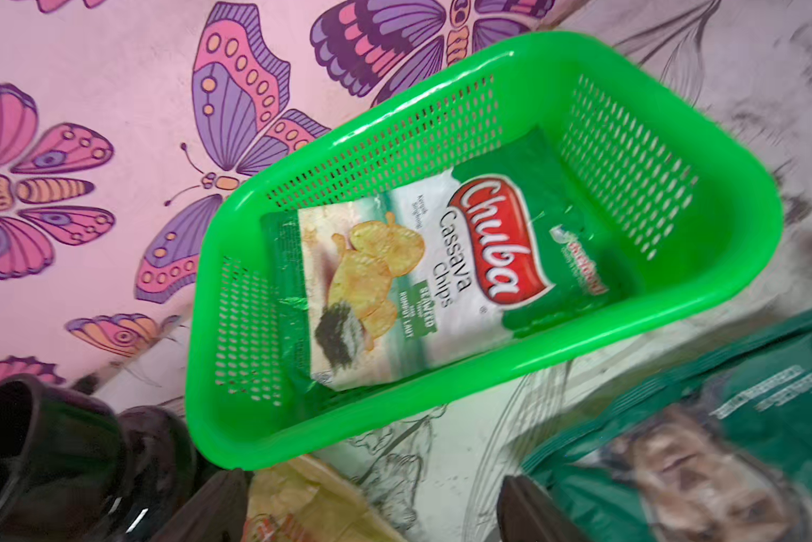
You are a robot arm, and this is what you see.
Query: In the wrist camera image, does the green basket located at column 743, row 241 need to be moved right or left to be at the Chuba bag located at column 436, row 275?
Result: left
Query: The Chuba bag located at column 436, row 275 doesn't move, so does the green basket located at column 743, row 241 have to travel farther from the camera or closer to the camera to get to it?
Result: farther
